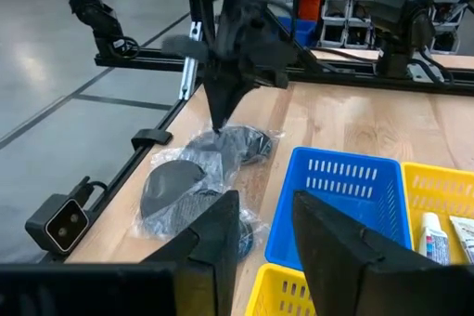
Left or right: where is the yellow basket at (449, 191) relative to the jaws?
right

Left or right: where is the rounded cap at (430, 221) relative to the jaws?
right

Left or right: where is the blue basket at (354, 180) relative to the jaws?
right

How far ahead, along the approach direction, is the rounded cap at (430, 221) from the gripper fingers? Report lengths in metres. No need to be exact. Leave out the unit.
0.16

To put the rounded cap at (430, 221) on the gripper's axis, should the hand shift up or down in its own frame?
down

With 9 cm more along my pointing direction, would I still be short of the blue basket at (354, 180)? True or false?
true

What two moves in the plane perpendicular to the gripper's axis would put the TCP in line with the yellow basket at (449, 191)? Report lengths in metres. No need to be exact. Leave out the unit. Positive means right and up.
(0.22, -0.10)

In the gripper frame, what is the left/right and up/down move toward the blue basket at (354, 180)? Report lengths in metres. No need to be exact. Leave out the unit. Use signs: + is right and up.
(0.13, -0.10)

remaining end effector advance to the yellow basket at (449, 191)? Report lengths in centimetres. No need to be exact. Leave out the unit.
18

